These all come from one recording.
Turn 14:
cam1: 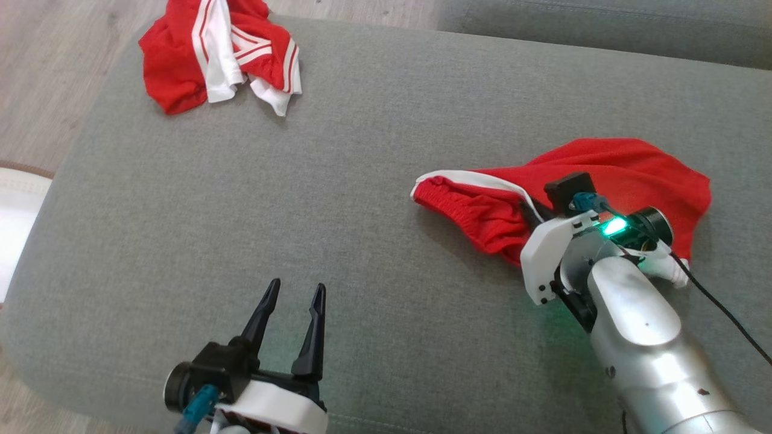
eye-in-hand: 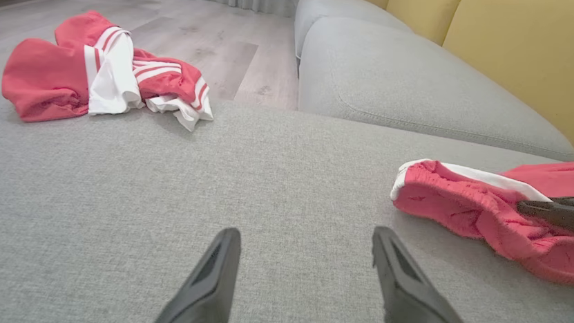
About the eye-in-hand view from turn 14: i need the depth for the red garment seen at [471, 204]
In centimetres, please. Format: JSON {"answer_cm": 23.4}
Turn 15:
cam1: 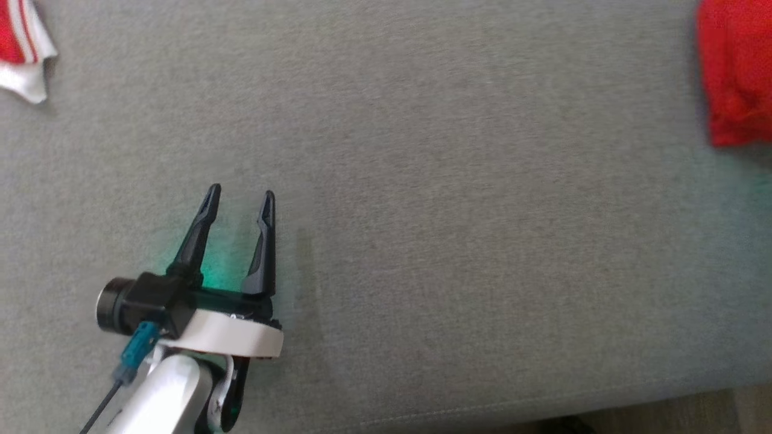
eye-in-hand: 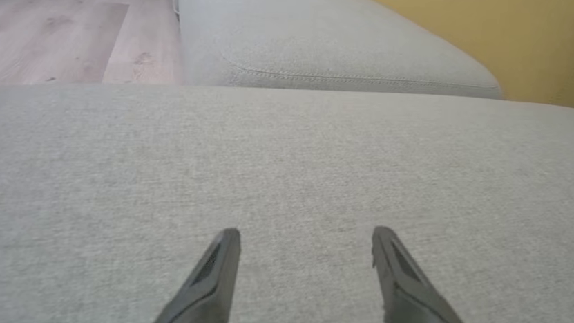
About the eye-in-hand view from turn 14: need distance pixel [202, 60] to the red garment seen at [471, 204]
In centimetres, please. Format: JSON {"answer_cm": 180.5}
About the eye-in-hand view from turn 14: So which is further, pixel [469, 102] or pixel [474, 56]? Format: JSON {"answer": "pixel [474, 56]"}
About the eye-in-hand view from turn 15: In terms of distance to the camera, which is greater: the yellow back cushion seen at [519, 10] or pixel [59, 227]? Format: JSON {"answer": "yellow back cushion seen at [519, 10]"}
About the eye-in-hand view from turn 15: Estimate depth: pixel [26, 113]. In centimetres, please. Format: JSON {"answer_cm": 23.1}
